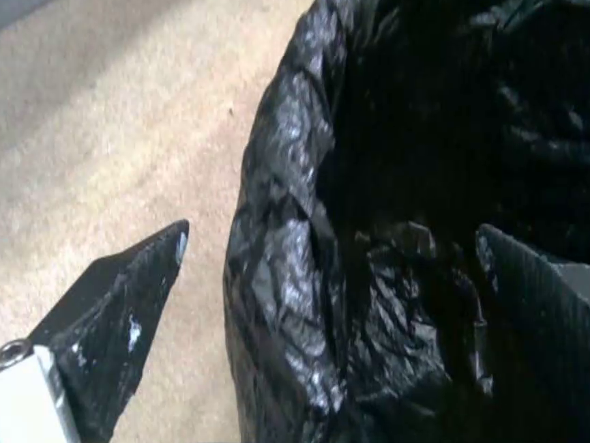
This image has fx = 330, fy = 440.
<question>Where along the depth axis is pixel [0, 198], counting from the camera?</question>
<answer>Approx. 332 mm.</answer>
<question>how much further back is pixel [152, 173] compared to pixel [165, 409]</question>
<answer>Approx. 71 mm.</answer>
<question>Depth of pixel [28, 270] from the viewer?</question>
<answer>Approx. 315 mm.</answer>
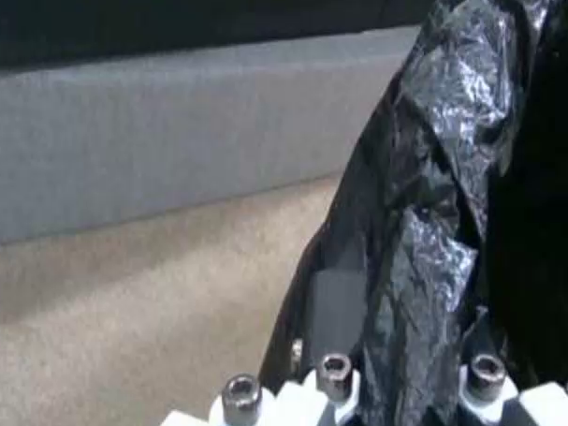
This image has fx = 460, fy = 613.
<question>Where along the depth axis is pixel [125, 271], counting from the camera?</question>
<answer>Approx. 540 mm.</answer>
<question>Depth of pixel [112, 187] from the viewer?</question>
<answer>Approx. 504 mm.</answer>
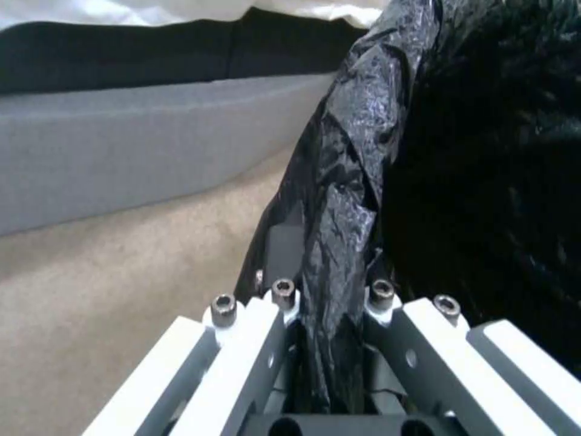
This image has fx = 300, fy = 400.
<question>Where along the depth axis is pixel [359, 72], counting from the camera?</question>
<answer>Approx. 131 mm.</answer>
<question>Depth of pixel [105, 89] from the viewer?</question>
<answer>Approx. 379 mm.</answer>
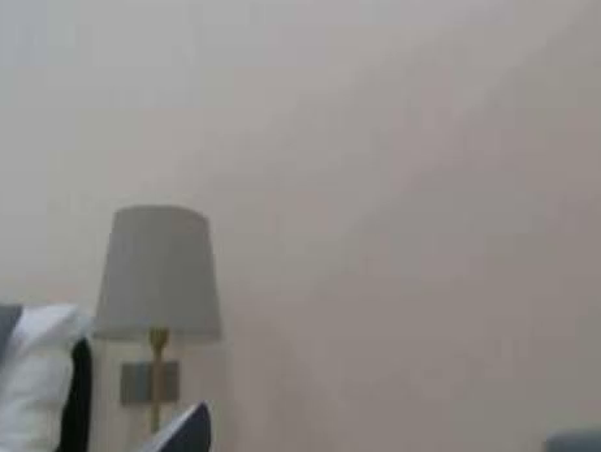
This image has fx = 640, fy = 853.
<question>Where along the depth axis is pixel [515, 64], counting from the camera?</question>
<answer>Approx. 1825 mm.</answer>
<question>Depth of pixel [442, 330] from the viewer?</question>
<answer>Approx. 1745 mm.</answer>
